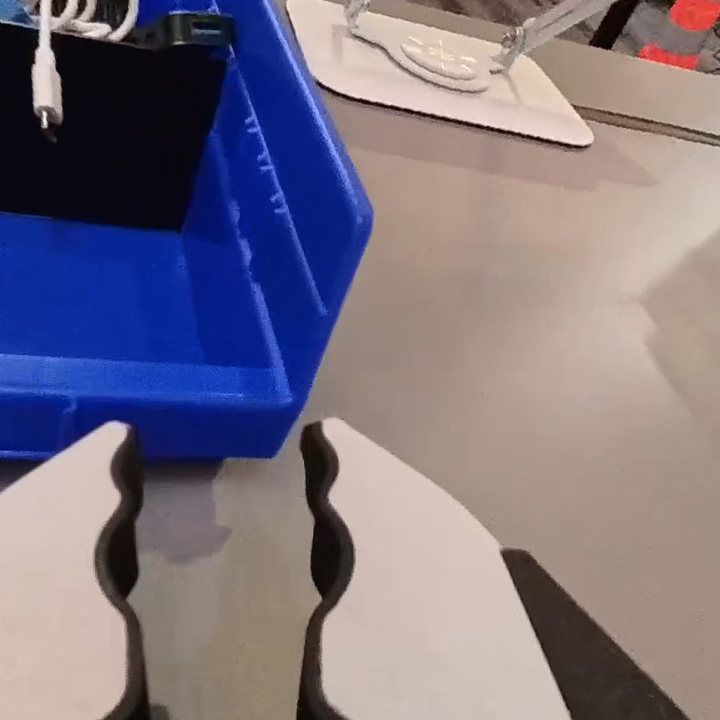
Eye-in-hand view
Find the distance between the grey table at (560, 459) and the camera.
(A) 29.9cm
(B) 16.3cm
(A) 29.9cm
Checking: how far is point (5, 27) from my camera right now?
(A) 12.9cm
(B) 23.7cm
(B) 23.7cm
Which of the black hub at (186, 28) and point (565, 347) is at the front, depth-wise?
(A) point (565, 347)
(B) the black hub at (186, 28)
(B) the black hub at (186, 28)
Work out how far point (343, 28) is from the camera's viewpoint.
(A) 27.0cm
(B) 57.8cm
(B) 57.8cm
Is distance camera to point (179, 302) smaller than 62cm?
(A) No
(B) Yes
(B) Yes
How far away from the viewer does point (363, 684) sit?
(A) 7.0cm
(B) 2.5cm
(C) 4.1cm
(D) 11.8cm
(A) 7.0cm
